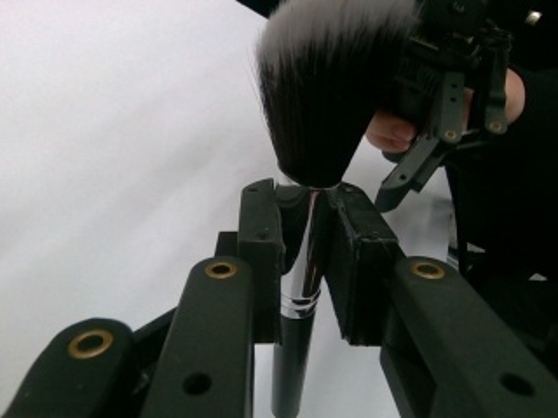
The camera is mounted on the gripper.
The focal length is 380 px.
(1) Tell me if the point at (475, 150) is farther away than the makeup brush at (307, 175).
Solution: Yes
